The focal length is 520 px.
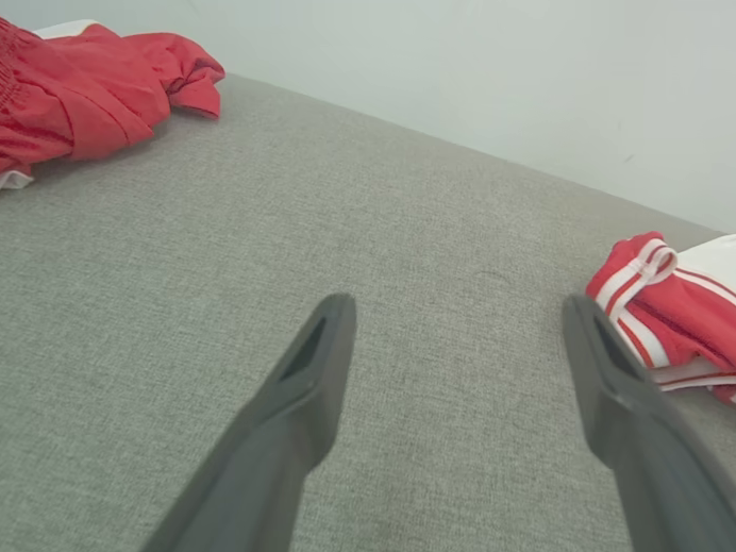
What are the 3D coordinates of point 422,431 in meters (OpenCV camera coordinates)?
(0.023, 0.064, 0.217)

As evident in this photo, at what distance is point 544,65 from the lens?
1.975ft

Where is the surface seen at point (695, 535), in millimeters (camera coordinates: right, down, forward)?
(39, 31, 58)

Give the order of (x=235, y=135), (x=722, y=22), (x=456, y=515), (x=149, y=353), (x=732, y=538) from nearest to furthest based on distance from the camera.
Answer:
1. (x=732, y=538)
2. (x=456, y=515)
3. (x=149, y=353)
4. (x=235, y=135)
5. (x=722, y=22)

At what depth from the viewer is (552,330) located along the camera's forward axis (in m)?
0.270

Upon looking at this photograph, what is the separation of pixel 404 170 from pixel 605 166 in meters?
0.405

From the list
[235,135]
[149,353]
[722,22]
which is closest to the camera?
[149,353]

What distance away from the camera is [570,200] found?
1.341 ft

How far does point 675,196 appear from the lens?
0.662 meters

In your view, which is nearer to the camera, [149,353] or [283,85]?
[149,353]

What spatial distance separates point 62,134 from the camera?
285 millimetres

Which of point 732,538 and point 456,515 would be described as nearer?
point 732,538

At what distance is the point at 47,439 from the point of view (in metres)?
0.197

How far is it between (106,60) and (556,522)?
1.183ft

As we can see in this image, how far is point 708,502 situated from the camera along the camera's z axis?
2.33 inches

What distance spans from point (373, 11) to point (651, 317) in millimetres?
515

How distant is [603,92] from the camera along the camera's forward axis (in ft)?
1.988

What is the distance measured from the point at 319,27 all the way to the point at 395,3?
9.6cm

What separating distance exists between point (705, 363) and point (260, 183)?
0.869 feet

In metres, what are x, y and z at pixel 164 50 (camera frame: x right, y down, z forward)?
(-0.145, -0.162, 0.387)

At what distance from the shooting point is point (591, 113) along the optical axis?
0.623m
